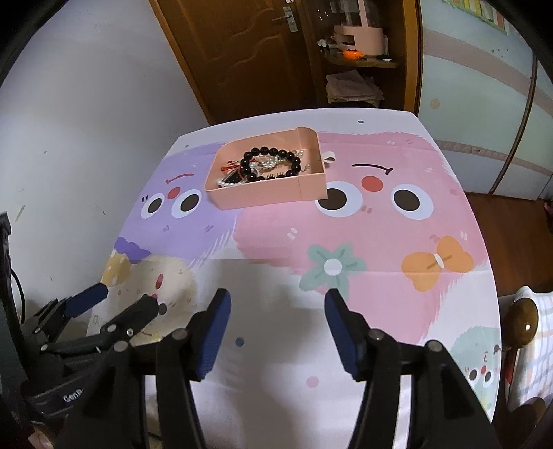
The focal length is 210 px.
> Estimate depth: point <289, 290>.
~23.3 centimeters
> Which is farther away in this picture, point <386, 374> or point <160, 98>?
point <160, 98>
> camera to point <444, 331> distance pls
~16.0 centimeters
> For this image, determine the depth of point <187, 261>.
~28.8 centimeters
